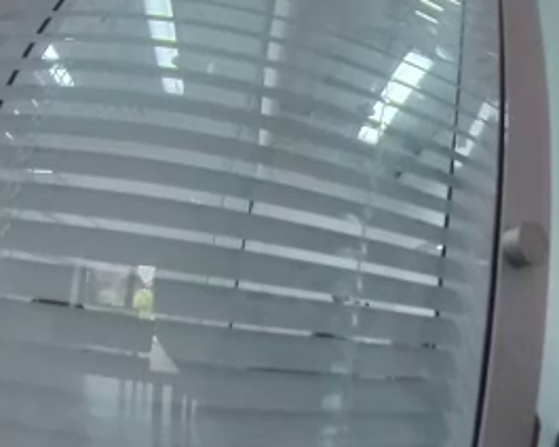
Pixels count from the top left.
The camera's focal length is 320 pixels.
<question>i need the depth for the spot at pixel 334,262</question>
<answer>170mm</answer>
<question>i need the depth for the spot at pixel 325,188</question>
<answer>181mm</answer>
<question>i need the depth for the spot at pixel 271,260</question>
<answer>168mm</answer>
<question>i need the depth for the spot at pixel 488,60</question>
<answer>221mm</answer>
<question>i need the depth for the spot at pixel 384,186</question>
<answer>184mm</answer>
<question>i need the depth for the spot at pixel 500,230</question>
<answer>173mm</answer>
